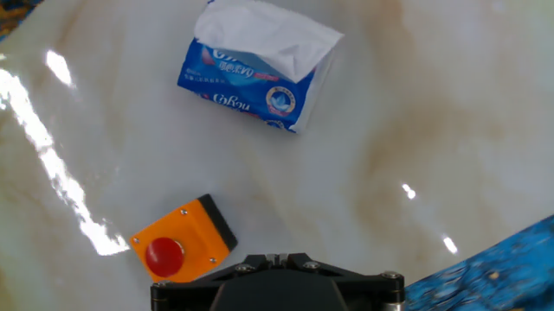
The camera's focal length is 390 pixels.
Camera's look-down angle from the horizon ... 76°
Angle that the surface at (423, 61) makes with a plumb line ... 90°
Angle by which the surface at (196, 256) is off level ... 4°
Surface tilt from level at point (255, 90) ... 29°
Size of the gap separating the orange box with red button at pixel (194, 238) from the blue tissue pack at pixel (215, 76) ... 10.1 centimetres
